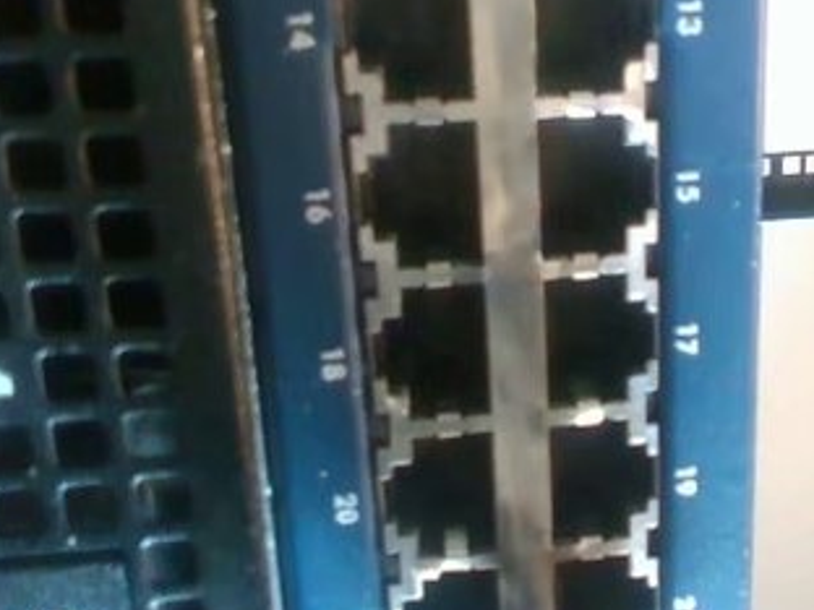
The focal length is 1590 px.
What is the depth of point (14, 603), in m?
0.130
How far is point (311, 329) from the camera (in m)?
0.135
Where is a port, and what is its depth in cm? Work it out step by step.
Position in the image: (596, 175)
Endpoints: (594, 118), (599, 254)
Size in pixels = √((599 − 594)² + (254 − 118)²) = 136 px
Actual size ≈ 1.2 cm
Distance = focal length × actual size ÷ size in pixels = 1590 × 1.2 ÷ 136 = 14.0 cm
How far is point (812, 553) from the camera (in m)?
4.353
